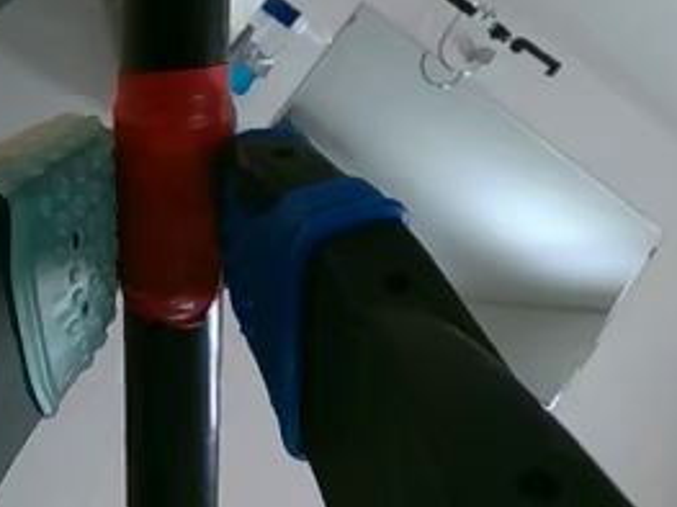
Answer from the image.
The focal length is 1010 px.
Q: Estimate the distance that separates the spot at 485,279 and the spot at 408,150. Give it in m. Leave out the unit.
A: 0.35
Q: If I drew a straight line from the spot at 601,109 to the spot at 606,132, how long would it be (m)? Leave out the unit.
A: 0.06
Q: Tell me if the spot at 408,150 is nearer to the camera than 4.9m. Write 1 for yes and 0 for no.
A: 1
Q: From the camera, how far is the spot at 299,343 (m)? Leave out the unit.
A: 0.10
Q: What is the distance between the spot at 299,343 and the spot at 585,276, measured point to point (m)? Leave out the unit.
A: 2.43
